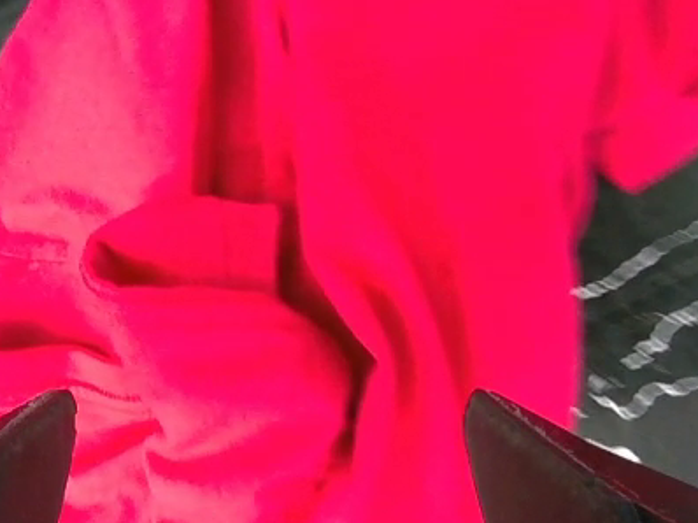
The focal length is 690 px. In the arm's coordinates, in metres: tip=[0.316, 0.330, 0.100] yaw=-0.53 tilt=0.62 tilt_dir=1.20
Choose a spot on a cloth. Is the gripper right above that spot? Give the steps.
Cloth: pixel (258, 199)
Spot straight below the gripper: (285, 350)
Error right in the picture ≈ -0.011 m
Error up in the picture ≈ 0.038 m
Picture right, in the arm's axes = (cos(yaw), sin(yaw)) = (cos(-0.53), sin(-0.53)) = (0.863, -0.506)
Picture up, in the arm's axes = (-sin(yaw), cos(yaw)) = (0.506, 0.863)
Move = error right · picture right + error up · picture up = -0.011 · (0.863, -0.506) + 0.038 · (0.506, 0.863) = (0.010, 0.038) m
New position = tip + move = (0.316, 0.330) + (0.010, 0.038) = (0.326, 0.368) m
Distance to move = √(0.010² + 0.038²) = 0.039 m
Lined up (within 0.02 m)? 0.039 ≥ 0.02, so no
